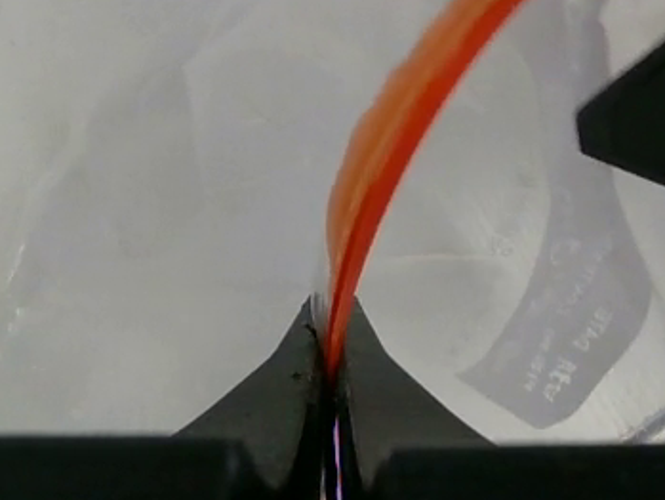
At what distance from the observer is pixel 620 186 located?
37.7 centimetres

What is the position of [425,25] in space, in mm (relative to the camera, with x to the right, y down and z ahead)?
(48, -118, 382)

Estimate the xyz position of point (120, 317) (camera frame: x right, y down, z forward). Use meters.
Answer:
(-0.100, 0.031, 0.350)

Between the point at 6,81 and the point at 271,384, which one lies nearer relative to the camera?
the point at 271,384

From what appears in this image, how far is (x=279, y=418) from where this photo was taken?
0.087m

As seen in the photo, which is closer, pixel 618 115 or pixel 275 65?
pixel 618 115

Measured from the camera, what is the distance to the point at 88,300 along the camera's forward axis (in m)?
0.350

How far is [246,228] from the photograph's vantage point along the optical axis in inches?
14.19

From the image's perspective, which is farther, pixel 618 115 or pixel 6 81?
pixel 6 81

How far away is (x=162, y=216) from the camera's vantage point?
35.8 cm

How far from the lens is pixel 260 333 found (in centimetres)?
35.4

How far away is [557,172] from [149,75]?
0.694 ft

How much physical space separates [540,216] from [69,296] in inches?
9.14

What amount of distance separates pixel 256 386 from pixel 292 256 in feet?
0.864

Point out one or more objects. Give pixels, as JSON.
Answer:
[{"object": "clear zip-top bag", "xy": [180, 121]}, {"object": "zipper", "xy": [380, 168]}]

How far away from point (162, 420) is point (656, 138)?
266 millimetres

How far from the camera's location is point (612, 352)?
0.366 m

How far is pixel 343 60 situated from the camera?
376 mm
